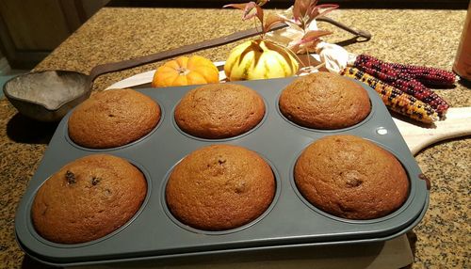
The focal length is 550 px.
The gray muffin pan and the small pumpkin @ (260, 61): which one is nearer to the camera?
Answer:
gray muffin pan
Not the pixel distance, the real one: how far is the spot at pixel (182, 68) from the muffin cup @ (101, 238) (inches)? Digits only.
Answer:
10.3
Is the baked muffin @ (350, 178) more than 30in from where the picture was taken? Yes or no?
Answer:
no
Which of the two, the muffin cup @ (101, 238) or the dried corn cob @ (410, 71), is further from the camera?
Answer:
dried corn cob
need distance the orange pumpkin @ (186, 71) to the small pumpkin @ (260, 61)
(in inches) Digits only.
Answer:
3.4
